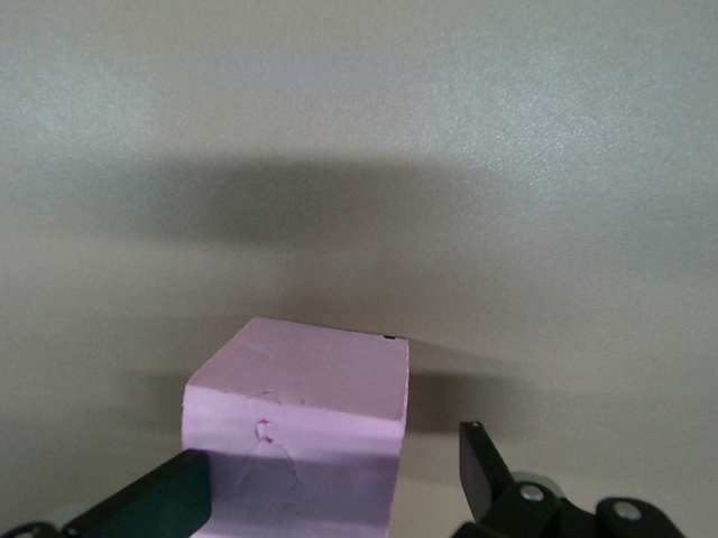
**What's the spatial distance between the spot at pixel (x=46, y=230) and the spot at pixel (x=609, y=396) (cm)?**
23.3

**How far away does the spot at pixel (x=572, y=237) sit from the point where this was shot (cm)?**
15.2

**What is the depth value of the spot at pixel (x=349, y=20) (cm)?**
14.4

**What's the range from the camera to the spot at pixel (x=609, y=396) (cm)?**
16.5

